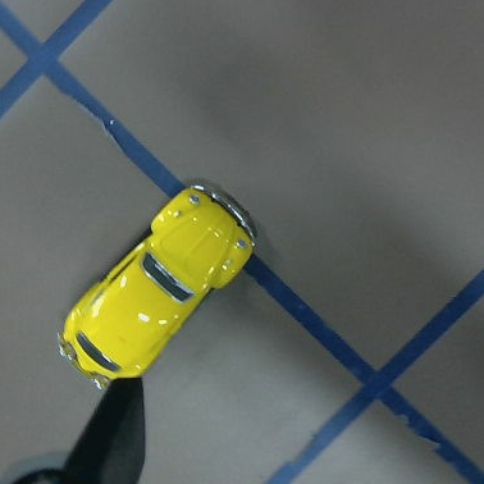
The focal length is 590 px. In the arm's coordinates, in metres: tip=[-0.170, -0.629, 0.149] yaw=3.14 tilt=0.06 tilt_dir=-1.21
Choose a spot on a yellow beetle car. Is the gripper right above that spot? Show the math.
Yellow beetle car: pixel (199, 246)
Where the gripper would land: (307, 271)
Offset right in the image ≈ -0.052 m
Offset up in the image ≈ 0.019 m
Image right, in the arm's axes = (cos(yaw), sin(yaw)) = (cos(3.14), sin(3.14)) = (-1.000, 0.002)
Image up, in the arm's axes = (-sin(yaw), cos(yaw)) = (-0.002, -1.000)
Move = offset right × image right + offset up × image up = -0.052 × (-1.000, 0.002) + 0.019 × (-0.002, -1.000) = (0.052, -0.019) m
Goal = tip + move = (-0.170, -0.629) + (0.052, -0.019) = (-0.118, -0.648) m
Distance to move = √(0.052² + (-0.019)²) = 0.055 m
Lined up (within 0.02 m)? 0.055 ≥ 0.02, so no
